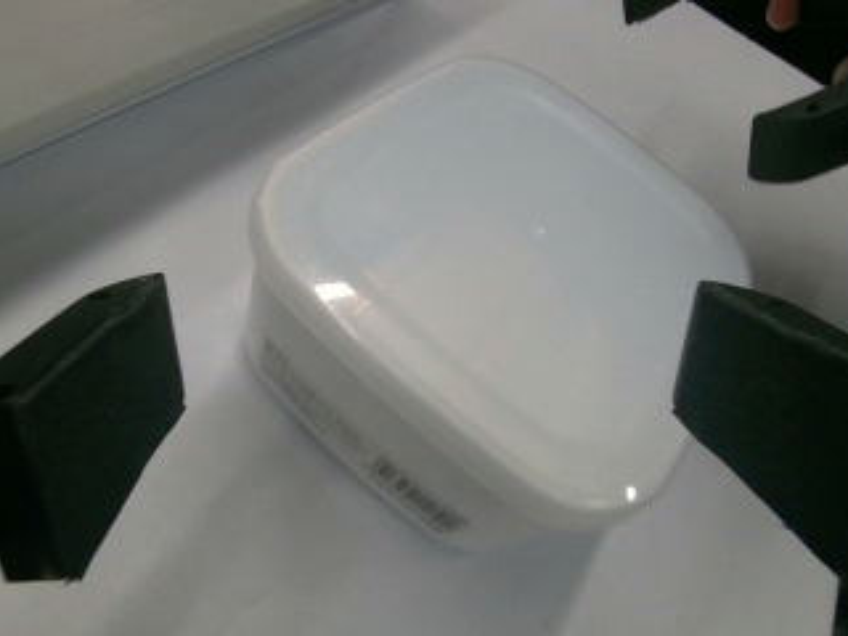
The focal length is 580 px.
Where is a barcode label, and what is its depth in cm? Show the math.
Location: (356, 449)
Endpoints: (261, 357), (450, 531)
Span in the image = √((450 - 261)² + (531 - 357)²) = 257 px
Physical span ≈ 7.1 cm
Depth = focal length × physical span / span in the image = 580 × 7.1 / 257 = 16.0 cm
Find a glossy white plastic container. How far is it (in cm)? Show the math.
Location: (486, 247)
Endpoints: (303, 149), (676, 460)
Span in the image = √((676 - 303)² + (460 - 149)²) = 486 px
Physical span ≈ 11.3 cm
Depth = focal length × physical span / span in the image = 580 × 11.3 / 486 = 13.5 cm
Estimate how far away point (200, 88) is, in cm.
23.1
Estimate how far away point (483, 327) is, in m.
0.132
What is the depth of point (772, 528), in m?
0.205
